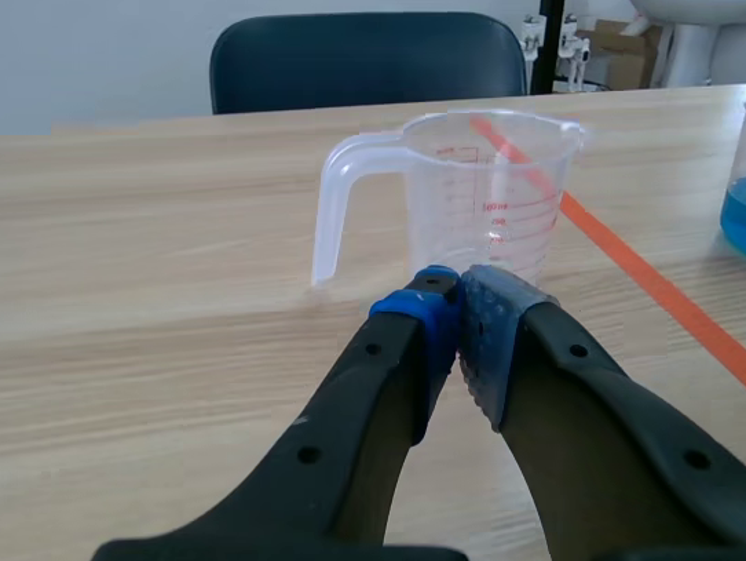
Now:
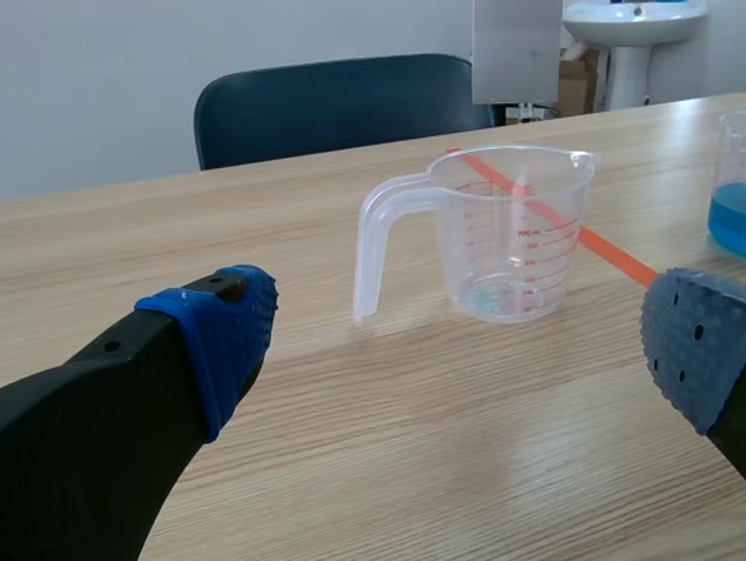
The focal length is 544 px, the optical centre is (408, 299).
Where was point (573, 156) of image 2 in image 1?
[563, 127]
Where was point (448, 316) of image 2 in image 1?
hidden
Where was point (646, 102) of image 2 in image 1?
[701, 85]
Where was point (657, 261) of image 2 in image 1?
[655, 253]
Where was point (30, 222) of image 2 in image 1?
[26, 151]
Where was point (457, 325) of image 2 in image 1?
hidden
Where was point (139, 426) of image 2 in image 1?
on the gripper
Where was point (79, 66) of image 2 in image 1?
out of view
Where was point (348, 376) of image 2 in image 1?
[290, 341]
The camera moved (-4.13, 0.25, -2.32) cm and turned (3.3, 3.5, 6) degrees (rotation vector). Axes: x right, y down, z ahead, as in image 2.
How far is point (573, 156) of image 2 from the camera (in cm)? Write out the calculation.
In image 1: (563, 127)
Lens distortion: small
With the camera's turn undone = (563, 127) rotated by (-3.3, -3.5, -6) degrees = (509, 150)
Parallax in x = 509 - 573 = -64 px
Pixels from centre = 509 - 408 = 101 px
Depth = (focal length * move right - pixels from centre * move ahead) / parallax = (544 * (-4.13) - 101 * (-2.32)) / (-64) = (-2246.72 - (-234.32)) / (-64) = -2012.4 / (-64) = 31.4 cm
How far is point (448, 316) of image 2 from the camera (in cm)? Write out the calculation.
In image 1: hidden, so can't triangulate
Depth ~ 34.2 cm
